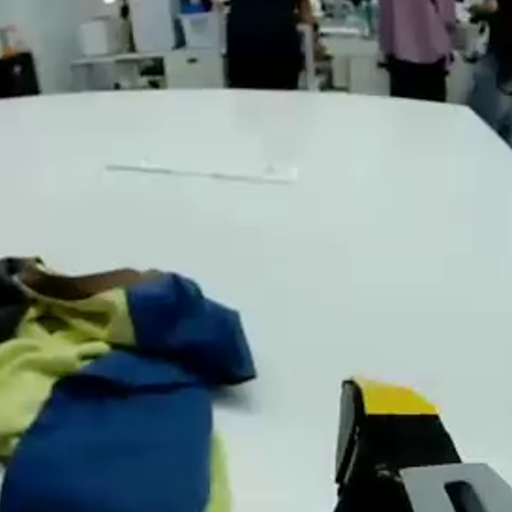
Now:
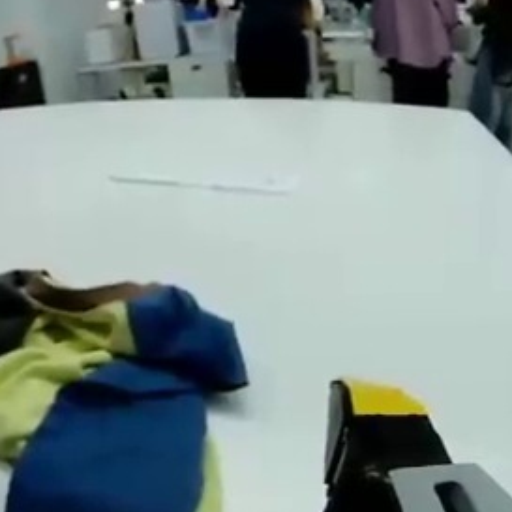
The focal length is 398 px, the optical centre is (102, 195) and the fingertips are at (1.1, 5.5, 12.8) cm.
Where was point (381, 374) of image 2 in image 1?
[388, 367]
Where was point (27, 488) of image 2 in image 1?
[20, 488]
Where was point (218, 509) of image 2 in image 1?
[226, 510]
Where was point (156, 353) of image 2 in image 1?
[157, 344]
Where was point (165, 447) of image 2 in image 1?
[168, 443]
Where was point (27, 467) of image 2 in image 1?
[20, 466]
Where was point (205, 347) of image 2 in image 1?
[210, 338]
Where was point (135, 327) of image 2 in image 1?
[135, 316]
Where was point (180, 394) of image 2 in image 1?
[182, 387]
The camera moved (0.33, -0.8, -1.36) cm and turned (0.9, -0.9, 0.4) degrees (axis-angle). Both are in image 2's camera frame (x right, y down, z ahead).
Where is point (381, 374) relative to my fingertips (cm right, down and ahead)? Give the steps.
In image 1: (388, 367)
Lens distortion: too large to triangulate
Estimated depth ≈ 21.3 cm
Right of the camera ≈ 20.1 cm
Down from the camera ≈ 12.9 cm
From the fingertips = (right, down, depth) - fingertips = (20.1, 12.9, 21.3) - (1.1, 5.5, 12.8) = (19.0, 7.4, 8.5) cm
Is that point where the fingertips would close? no
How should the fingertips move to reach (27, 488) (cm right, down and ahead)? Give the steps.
In image 1: (20, 488)
Lens distortion: too large to triangulate
Estimated depth ≈ 17.6 cm
Right of the camera ≈ -4.2 cm
Down from the camera ≈ 16.4 cm
From the fingertips = (right, down, depth) - fingertips = (-4.2, 16.4, 17.6) - (1.1, 5.5, 12.8) = (-5.3, 10.9, 4.8) cm
Is that point where the fingertips would close? no
